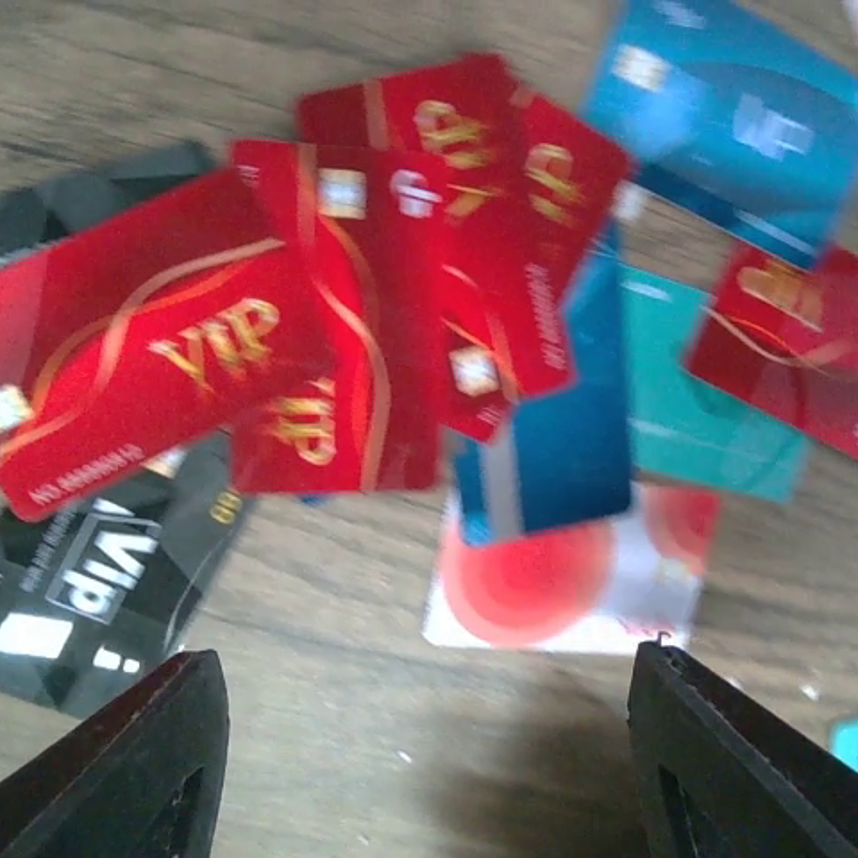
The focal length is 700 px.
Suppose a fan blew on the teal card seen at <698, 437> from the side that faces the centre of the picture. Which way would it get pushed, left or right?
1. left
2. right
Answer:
2.
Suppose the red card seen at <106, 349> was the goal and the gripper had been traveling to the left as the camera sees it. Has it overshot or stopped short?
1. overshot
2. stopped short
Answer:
2.
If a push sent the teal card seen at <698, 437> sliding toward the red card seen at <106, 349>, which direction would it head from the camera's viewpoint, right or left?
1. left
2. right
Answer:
1.
